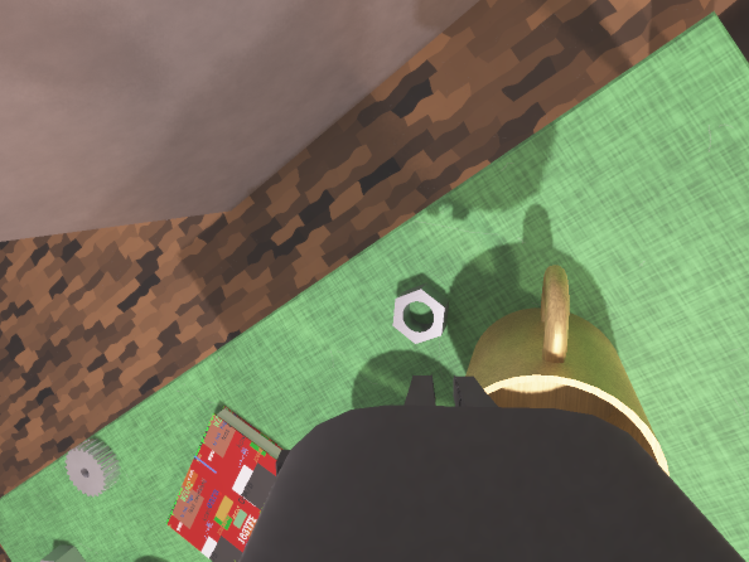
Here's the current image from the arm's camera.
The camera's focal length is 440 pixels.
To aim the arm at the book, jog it 16.3 cm left and 17.4 cm down.
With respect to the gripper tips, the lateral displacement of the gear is 30.3 cm left.
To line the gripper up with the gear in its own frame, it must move 18.6 cm down.
